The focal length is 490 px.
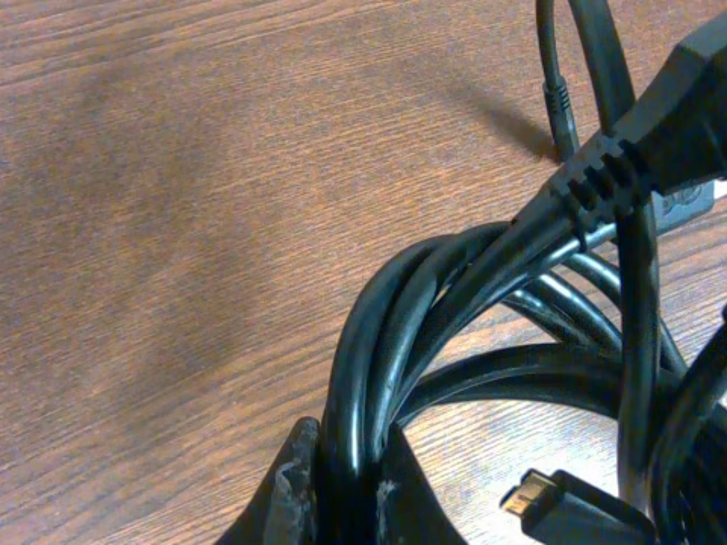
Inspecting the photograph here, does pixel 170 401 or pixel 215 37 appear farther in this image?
pixel 215 37

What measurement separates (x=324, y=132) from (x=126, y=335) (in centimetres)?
11.8

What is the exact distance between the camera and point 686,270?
23.5cm

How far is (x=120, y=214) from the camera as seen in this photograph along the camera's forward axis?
19.7 centimetres

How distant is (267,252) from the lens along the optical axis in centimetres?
20.4

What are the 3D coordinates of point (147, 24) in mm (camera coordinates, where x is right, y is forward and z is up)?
(-94, 213, 108)

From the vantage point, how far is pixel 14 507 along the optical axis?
173mm

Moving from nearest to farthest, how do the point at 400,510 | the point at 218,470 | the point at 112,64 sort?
the point at 400,510 < the point at 218,470 < the point at 112,64

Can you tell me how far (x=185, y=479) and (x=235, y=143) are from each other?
5.37 inches

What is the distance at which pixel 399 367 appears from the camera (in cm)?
8.4

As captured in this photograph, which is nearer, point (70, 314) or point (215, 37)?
point (70, 314)

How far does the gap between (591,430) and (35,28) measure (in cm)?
29.3

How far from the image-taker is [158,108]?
0.679 ft

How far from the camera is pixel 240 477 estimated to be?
18.7 cm

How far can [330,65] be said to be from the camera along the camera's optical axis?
22.3 centimetres

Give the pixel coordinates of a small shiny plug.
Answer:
[533, 497]

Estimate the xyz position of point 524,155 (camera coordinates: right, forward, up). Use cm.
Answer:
(7.6, 23.1, 5.5)

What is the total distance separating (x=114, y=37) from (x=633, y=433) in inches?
9.33
